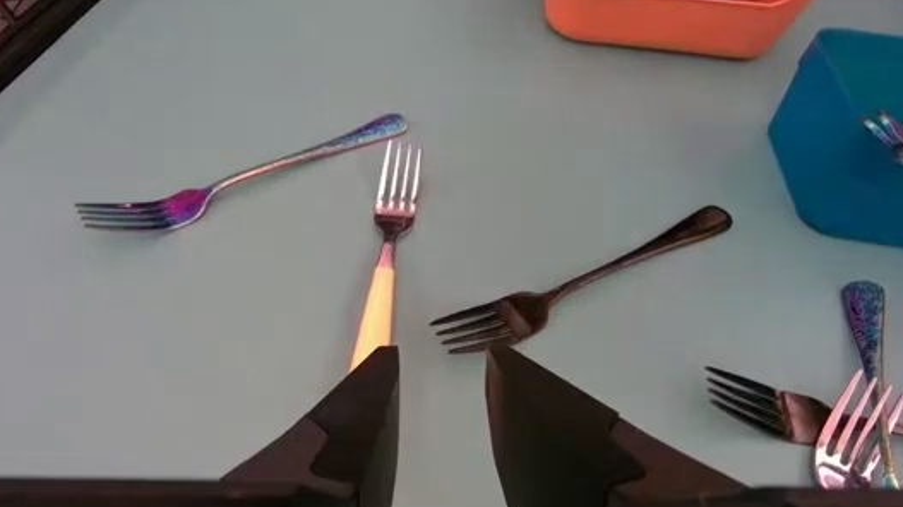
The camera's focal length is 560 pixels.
To move the tan-handled fork at (393, 214) onto the spot of the iridescent fork at (161, 214) by the shortest path, which way does it go in the image, right or left?
=> Left
In the camera's image, would moving the iridescent fork at (161, 214) straight to the right head it toward the tan-handled fork at (393, 214)?
=> Yes
Is the statement 'the dark utensil at (504, 319) is to the right of the gripper, as the camera sees it' true or false?
=> True
If paint floods the photo upward from the bottom, does the orange handle at (377, 305) stay clear of it longer than the iridescent fork at (161, 214)?
=> No
